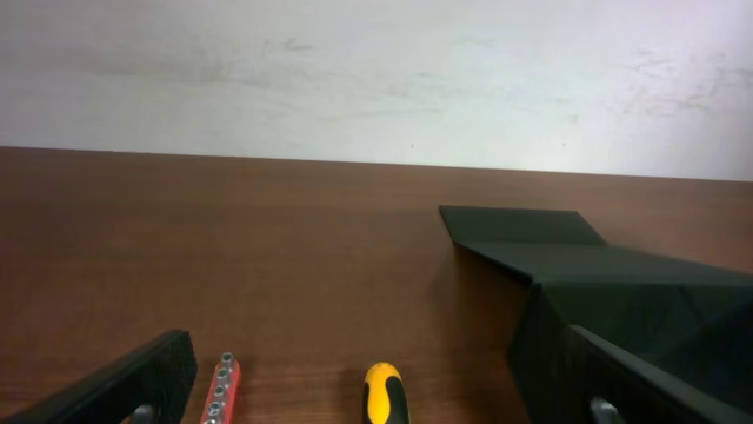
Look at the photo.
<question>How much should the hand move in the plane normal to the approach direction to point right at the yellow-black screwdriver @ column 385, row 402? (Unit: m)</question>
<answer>0.005 metres to the right, 0.136 metres down</answer>
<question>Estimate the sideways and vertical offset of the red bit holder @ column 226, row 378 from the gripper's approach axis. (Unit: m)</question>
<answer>0.101 metres to the left, 0.139 metres down</answer>
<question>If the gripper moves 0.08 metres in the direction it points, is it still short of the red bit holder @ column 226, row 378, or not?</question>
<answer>yes</answer>
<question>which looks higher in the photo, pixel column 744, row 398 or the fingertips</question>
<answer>the fingertips</answer>
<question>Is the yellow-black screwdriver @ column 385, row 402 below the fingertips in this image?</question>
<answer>yes</answer>
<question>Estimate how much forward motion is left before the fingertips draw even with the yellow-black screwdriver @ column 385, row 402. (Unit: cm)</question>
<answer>8.9 centimetres</answer>
